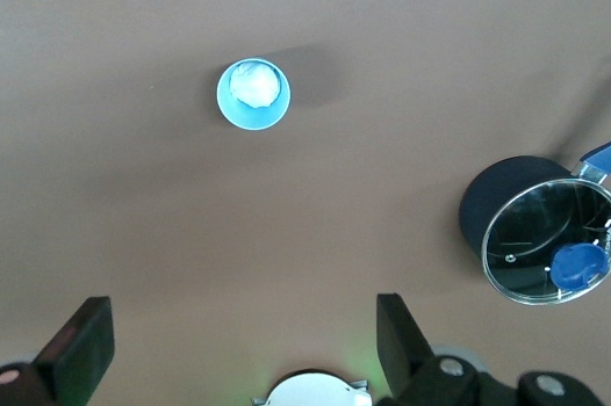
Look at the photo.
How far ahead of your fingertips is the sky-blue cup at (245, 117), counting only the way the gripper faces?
Approx. 15 in
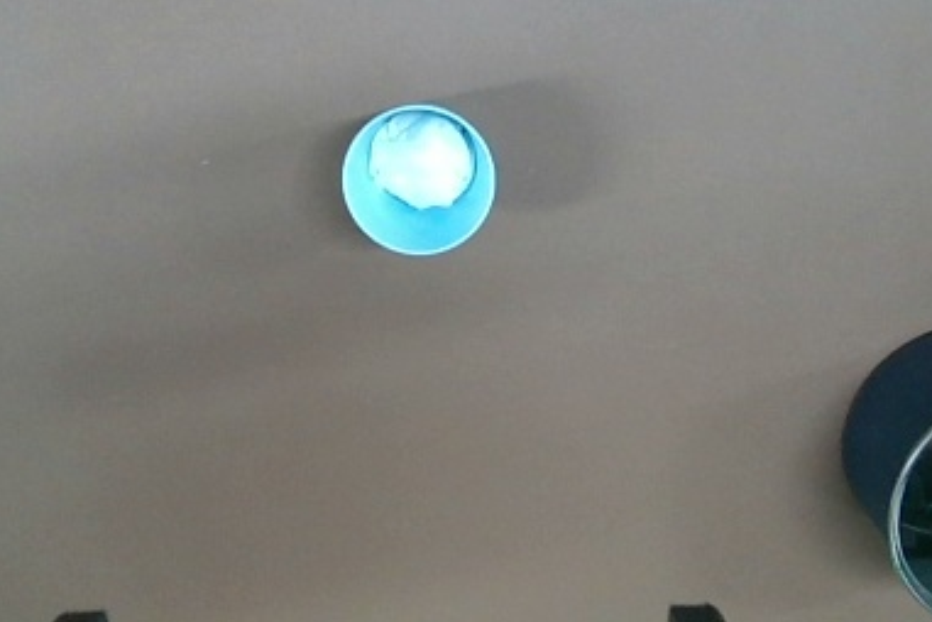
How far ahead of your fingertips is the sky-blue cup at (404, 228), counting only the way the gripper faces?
Approx. 15 in
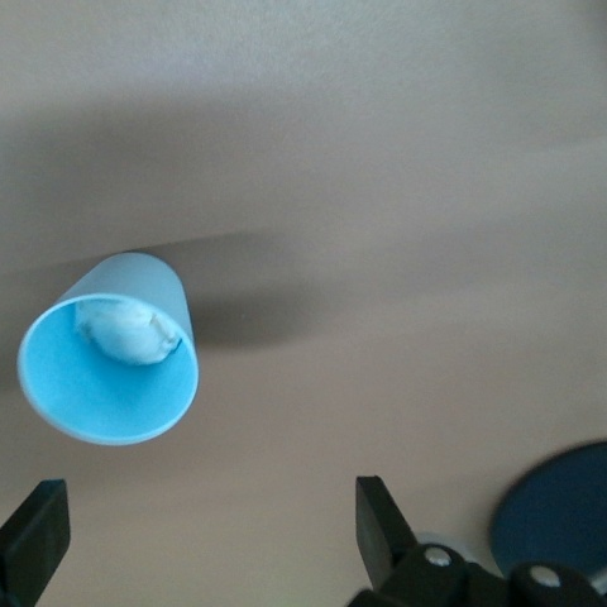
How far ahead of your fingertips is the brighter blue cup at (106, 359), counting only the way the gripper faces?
Approx. 5 in
